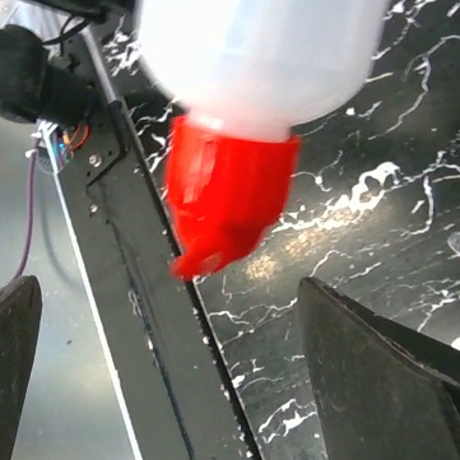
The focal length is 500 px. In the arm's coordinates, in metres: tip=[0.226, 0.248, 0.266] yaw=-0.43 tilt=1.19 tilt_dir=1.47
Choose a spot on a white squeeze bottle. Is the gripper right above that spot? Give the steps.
White squeeze bottle: pixel (260, 21)
Going straight down, the gripper lands at: (407, 304)
Gap right in the picture ≈ 0.050 m, ignoring height (the point only appears left of the landing spot because of the viewpoint)
Gap up in the picture ≈ 0.055 m
Picture right, in the arm's axes = (cos(yaw), sin(yaw)) = (cos(-0.43), sin(-0.43)) = (0.909, -0.417)
Picture up, in the arm's axes = (-sin(yaw), cos(yaw)) = (0.417, 0.909)
Move = gap right * picture right + gap up * picture up = 0.050 * (0.909, -0.417) + 0.055 * (0.417, 0.909) = (0.068, 0.029) m
Target = tip + move = (0.226, 0.248) + (0.068, 0.029) = (0.294, 0.277) m
Distance to move = sqrt(0.068^2 + 0.029^2) = 0.074 m
Lined up (within 0.02 m)? 0.074 >= 0.02, so no
